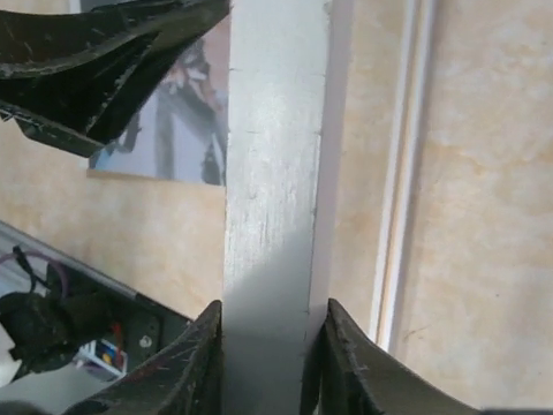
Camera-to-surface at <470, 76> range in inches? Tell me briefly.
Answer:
Somewhere near 15.1 inches.
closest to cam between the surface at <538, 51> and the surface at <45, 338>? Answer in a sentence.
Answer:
The nearer one is the surface at <538, 51>.
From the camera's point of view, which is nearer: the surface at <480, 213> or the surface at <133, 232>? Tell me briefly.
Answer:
Going with the surface at <480, 213>.
